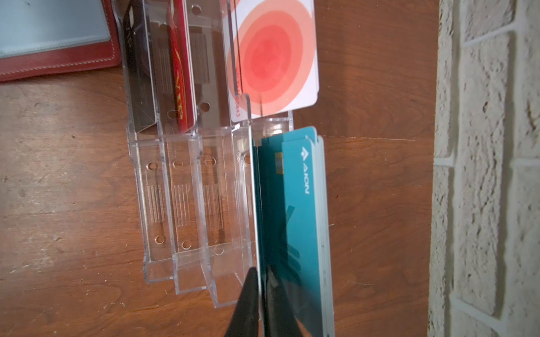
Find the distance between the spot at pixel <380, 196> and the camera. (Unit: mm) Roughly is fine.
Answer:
252mm.
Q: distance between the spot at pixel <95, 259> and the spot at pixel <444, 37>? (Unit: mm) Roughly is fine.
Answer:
460mm.
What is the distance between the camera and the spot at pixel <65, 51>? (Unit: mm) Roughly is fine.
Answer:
137mm.
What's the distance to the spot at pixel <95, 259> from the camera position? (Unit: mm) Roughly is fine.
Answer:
160mm.
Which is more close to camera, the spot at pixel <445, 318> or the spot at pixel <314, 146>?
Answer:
The spot at pixel <314, 146>.
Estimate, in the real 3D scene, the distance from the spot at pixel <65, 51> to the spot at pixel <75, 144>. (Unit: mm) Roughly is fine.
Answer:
65mm.
